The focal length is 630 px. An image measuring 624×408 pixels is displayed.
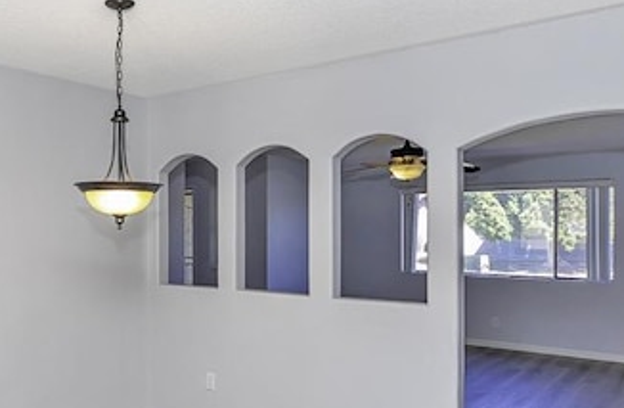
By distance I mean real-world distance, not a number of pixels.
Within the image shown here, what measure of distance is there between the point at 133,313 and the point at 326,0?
9.01ft

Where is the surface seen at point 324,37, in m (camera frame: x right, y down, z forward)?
(0.04, -0.88, 3.49)

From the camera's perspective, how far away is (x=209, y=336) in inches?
175

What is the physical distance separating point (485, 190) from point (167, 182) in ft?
17.4

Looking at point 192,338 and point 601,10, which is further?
point 192,338

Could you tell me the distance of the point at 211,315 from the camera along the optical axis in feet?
14.6

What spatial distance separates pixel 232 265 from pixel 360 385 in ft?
4.03

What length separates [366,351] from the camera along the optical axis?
382 centimetres

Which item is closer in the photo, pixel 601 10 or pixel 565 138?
pixel 601 10

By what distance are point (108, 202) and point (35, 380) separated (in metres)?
1.82

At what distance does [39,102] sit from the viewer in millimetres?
3887

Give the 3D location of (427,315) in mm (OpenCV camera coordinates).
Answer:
(622, 626, 3638)

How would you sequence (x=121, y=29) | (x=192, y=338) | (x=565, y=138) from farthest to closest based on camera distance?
(x=565, y=138)
(x=192, y=338)
(x=121, y=29)

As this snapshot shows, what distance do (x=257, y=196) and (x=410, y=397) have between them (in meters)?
3.55

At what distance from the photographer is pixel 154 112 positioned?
477 centimetres

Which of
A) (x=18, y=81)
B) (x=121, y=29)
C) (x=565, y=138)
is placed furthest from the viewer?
(x=565, y=138)

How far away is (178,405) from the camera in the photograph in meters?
4.55

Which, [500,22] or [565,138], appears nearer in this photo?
[500,22]

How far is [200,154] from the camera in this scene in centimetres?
453

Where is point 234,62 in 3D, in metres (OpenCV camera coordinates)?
(-0.49, -0.87, 3.90)

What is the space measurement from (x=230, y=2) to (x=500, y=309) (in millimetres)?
6909

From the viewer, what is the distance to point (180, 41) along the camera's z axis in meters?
3.40

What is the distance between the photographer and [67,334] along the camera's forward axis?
4005 millimetres
